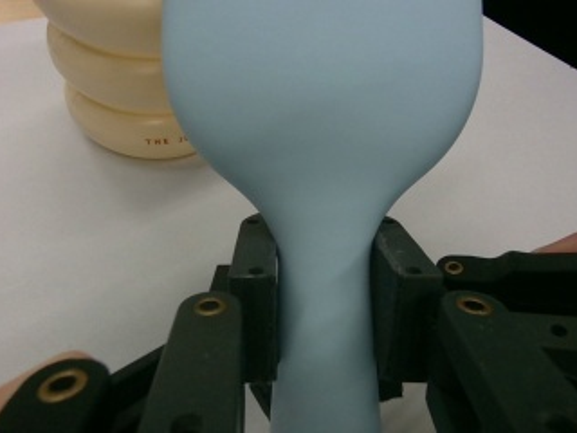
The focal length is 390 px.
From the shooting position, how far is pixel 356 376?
87 mm

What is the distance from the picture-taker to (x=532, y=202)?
10.69 inches

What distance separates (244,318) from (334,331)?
22 mm

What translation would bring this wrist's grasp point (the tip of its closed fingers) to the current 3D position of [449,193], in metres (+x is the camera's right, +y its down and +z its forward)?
(0.099, -0.023, 0.148)

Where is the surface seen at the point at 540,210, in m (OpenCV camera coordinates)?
(0.172, -0.004, 0.268)

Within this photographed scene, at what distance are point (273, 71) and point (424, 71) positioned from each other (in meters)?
0.03

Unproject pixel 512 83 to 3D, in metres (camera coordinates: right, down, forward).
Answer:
(0.215, -0.127, 0.375)

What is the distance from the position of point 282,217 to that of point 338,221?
0.01 meters

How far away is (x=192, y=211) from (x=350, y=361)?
0.492 ft

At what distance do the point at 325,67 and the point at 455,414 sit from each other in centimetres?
6.4

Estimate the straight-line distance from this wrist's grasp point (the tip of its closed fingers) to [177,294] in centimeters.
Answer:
9.9

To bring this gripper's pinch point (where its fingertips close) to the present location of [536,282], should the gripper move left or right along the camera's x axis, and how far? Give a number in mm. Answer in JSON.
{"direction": "right", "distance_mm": 48}

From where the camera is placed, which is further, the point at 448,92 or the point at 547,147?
the point at 547,147

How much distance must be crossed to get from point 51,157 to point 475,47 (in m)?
0.23

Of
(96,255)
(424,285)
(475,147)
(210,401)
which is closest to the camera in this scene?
(210,401)

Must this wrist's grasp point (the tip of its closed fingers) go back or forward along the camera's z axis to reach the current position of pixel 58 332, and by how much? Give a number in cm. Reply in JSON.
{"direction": "forward", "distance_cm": 5.2}

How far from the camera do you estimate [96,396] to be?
5.4 cm

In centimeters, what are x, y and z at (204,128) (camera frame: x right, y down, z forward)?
(-1.8, -1.8, 8.2)

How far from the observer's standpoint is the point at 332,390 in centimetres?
8.6

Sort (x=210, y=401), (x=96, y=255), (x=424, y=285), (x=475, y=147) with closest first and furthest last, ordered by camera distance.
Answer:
(x=210, y=401) < (x=424, y=285) < (x=96, y=255) < (x=475, y=147)

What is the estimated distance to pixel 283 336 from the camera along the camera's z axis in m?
0.09

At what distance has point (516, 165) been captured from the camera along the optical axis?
29.6 centimetres

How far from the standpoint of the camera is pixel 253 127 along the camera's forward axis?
0.08 metres

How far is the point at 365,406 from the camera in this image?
87 mm

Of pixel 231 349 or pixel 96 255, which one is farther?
pixel 96 255

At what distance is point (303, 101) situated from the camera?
0.252 ft

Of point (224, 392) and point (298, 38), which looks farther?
point (298, 38)
